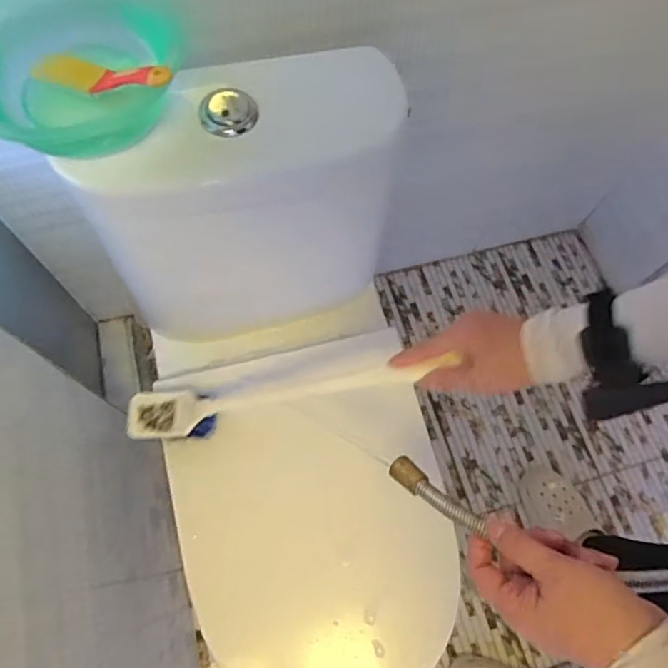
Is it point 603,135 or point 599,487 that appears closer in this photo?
point 603,135

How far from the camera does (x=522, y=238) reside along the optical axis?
1324 mm

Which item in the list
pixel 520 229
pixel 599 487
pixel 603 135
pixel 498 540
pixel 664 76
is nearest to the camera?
pixel 498 540

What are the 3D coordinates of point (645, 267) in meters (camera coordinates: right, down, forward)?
(0.676, -0.145, 1.153)

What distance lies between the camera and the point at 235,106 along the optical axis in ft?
1.68

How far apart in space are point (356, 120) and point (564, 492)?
2.814 ft

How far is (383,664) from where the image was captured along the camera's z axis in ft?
2.06

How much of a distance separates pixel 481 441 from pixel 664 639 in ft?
2.86

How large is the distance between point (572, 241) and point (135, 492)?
1.16 metres

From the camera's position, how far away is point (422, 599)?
26.34 inches

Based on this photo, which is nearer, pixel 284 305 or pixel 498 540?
pixel 498 540

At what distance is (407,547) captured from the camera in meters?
0.70

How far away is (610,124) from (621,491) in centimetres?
74.1

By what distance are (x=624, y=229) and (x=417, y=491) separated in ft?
3.22

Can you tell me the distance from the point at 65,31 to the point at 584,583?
599 mm

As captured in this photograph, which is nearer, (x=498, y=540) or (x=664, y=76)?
(x=498, y=540)

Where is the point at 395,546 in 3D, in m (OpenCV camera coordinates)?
(0.080, 0.278, 0.696)

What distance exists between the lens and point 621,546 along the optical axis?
927 millimetres

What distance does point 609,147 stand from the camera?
1.04m

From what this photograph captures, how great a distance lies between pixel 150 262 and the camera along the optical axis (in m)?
0.66

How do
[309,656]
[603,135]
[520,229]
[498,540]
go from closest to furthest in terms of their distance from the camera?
[498,540] < [309,656] < [603,135] < [520,229]

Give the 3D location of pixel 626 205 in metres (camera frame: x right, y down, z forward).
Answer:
(0.612, -0.269, 1.109)

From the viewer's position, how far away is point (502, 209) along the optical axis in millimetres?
1202
